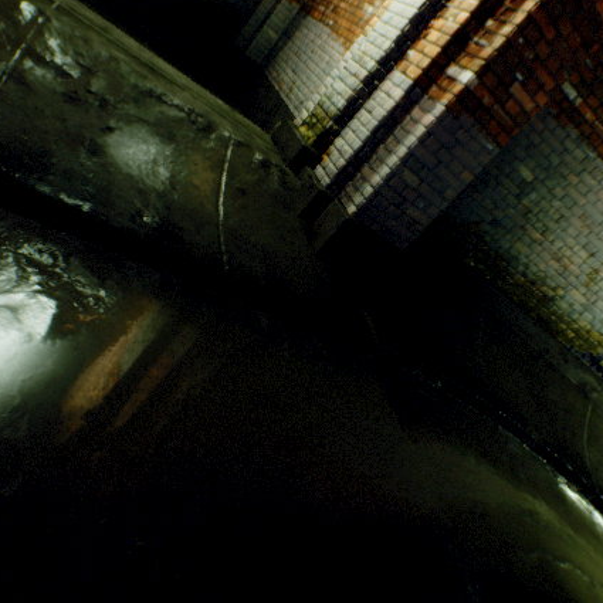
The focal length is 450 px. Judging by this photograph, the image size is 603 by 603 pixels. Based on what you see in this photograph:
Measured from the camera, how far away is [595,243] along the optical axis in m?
4.66

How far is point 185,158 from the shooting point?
2875 millimetres

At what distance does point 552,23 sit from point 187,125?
251 cm

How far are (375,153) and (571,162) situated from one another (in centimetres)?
227

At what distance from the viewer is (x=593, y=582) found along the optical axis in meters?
3.02

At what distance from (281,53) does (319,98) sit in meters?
3.11

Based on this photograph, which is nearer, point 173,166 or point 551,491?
point 173,166

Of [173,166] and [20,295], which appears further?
[173,166]

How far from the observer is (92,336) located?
1771mm

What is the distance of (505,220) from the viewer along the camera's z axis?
4531 millimetres

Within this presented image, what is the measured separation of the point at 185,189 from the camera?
2753 mm

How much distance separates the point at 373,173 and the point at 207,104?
139 cm

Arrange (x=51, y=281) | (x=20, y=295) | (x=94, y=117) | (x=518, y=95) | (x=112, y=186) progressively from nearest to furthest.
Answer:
(x=20, y=295)
(x=51, y=281)
(x=112, y=186)
(x=94, y=117)
(x=518, y=95)

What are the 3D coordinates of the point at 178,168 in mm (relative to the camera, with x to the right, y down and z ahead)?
(-760, -844, 2802)

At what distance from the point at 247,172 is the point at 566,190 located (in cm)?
331

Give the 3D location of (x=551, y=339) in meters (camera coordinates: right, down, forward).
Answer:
(2.87, 0.41, 5.09)

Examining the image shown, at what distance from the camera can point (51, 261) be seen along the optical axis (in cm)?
190

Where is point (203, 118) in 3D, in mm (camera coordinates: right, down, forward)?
(-673, -1284, 3077)

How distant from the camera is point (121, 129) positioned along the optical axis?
8.56 feet

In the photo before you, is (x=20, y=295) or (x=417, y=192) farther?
(x=417, y=192)

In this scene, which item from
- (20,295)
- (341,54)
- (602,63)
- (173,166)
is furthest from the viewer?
(341,54)

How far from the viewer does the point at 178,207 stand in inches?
102

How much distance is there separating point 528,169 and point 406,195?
1.73 m
